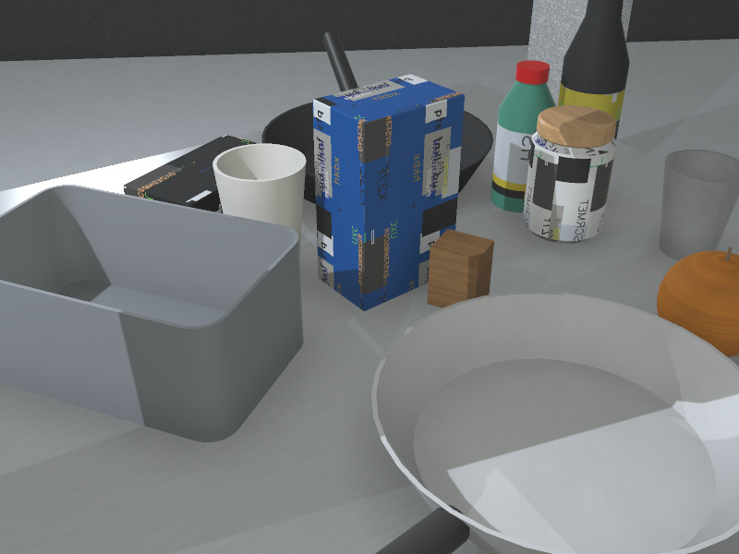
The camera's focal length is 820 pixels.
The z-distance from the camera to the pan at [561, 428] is fifty-three centimetres.
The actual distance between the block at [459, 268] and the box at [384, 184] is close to nine centimetres.
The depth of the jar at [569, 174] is seventy-one centimetres.
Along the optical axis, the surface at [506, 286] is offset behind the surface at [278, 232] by ten centimetres.
